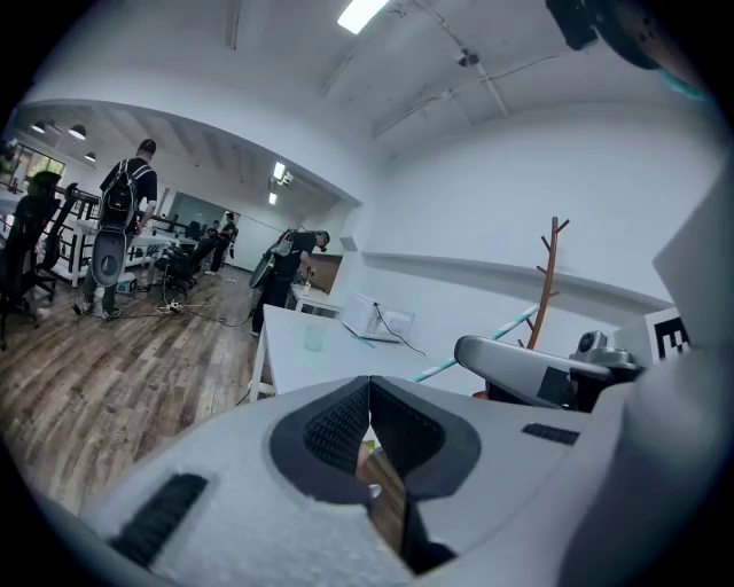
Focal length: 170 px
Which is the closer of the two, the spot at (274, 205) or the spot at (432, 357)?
spot at (432, 357)

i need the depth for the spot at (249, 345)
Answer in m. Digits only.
1.68

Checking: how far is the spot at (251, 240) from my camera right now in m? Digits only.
4.38

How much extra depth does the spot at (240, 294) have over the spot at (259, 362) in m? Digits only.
2.27

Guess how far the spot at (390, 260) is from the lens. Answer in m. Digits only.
1.93

